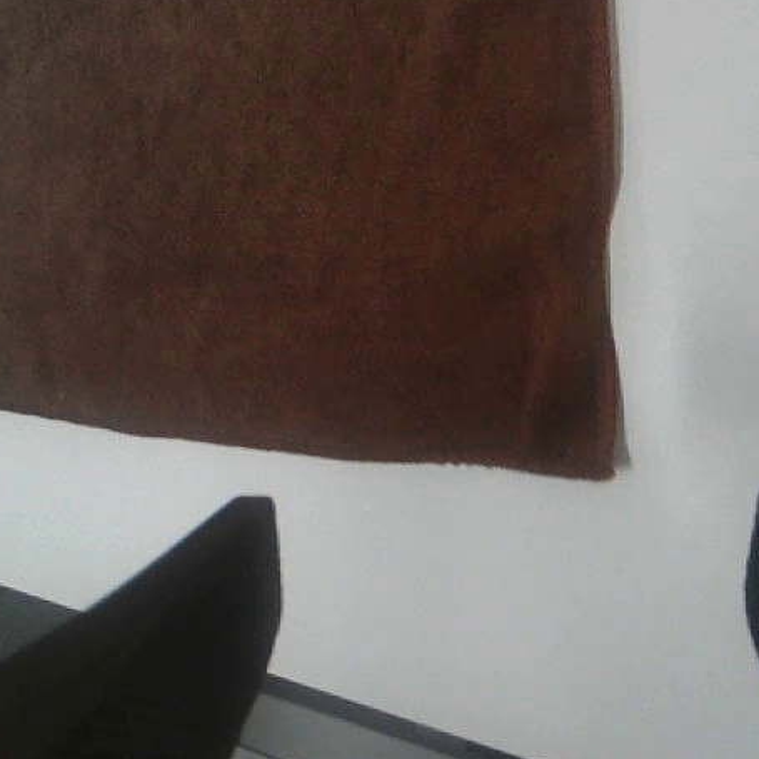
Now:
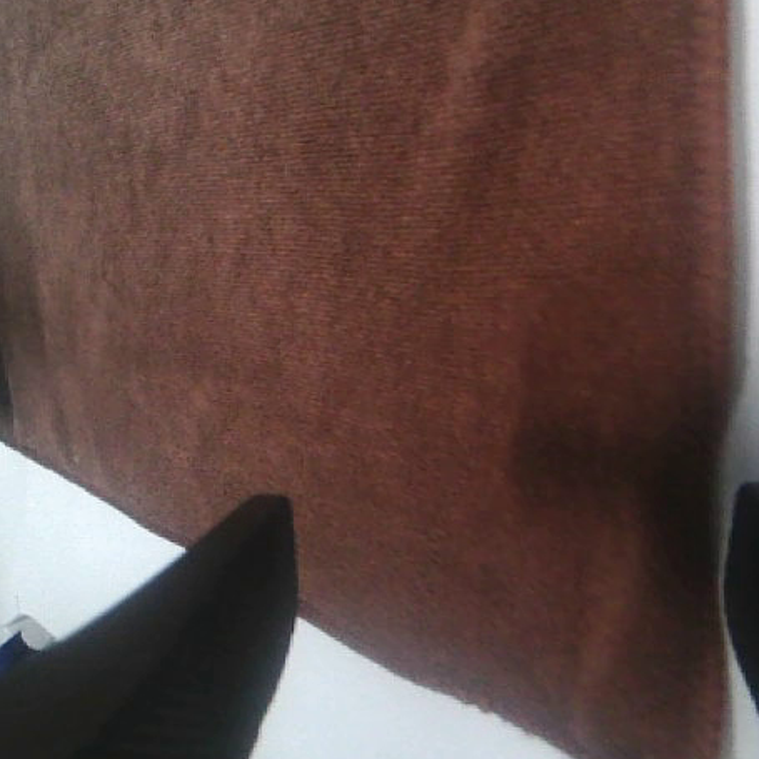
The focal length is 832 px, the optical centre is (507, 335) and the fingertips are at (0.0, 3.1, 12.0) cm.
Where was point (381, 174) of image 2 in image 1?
[372, 96]
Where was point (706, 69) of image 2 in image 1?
[594, 1]
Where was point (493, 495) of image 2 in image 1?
[459, 303]
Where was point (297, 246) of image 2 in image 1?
[300, 160]
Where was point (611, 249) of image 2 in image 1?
[538, 118]
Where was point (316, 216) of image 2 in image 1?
[317, 135]
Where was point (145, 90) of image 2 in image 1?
[161, 63]
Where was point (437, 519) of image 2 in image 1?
[417, 336]
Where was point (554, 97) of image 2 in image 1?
[500, 29]
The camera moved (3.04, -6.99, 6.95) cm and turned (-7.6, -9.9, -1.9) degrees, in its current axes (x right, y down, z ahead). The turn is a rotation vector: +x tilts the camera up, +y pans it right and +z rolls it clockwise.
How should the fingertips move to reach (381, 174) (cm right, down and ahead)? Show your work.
Same point in image 1: (372, 96)
Lens distortion: small
With the camera's turn undone = (372, 96) rotated by (7.6, 9.9, 1.9) degrees = (524, -27)
Parallax in y = -27 - 174 = -201 px
Pixels from centre = -27 - 335 = -362 px
Depth = (focal length × move down - pixels from centre × move ahead) / parallax = (832 × (-6.99) - (-362) × 6.95) / (-201) = (-5815.68 - (-2515.9)) / (-201) = -3299.78 / (-201) = 16.4 cm
Right of the camera = (x - centre x) × depth / focal length = (381 - 507) × 16.4 / 832 = -2.5 cm
Down from the camera = (y - centre y) × depth / focal length = (174 - 335) × 16.4 / 832 = -3.2 cm
From the fingertips = (right, down, depth) - fingertips = (-2.5, -3.2, 16.4) - (0.0, 3.1, 12.0) = (-2.5, -6.3, 4.4) cm
Would the fingertips close on that exact spot? no
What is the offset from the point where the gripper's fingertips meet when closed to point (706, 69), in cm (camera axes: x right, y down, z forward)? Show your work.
Same point in image 1: (594, 1)
Lens distortion: small
With the camera's turn undone = (594, 1) rotated by (7.6, 9.9, 1.9) degrees = (769, -145)
Parallax in y = -145 - 69 = -214 px
Pixels from centre = -145 - 335 = -480 px
Depth = (focal length × move down - pixels from centre × move ahead) / parallax = (832 × (-6.99) - (-480) × 6.95) / (-214) = (-5815.68 - (-3336)) / (-214) = -2479.68 / (-214) = 11.6 cm
Right of the camera = (x - centre x) × depth / focal length = (706 - 507) × 11.6 / 832 = 2.8 cm
Down from the camera = (y - centre y) × depth / focal length = (69 - 335) × 11.6 / 832 = -3.7 cm
From the fingertips = (right, down, depth) - fingertips = (2.8, -3.7, 11.6) - (0.0, 3.1, 12.0) = (2.8, -6.8, -0.4) cm
Would the fingertips close on that exact spot? no
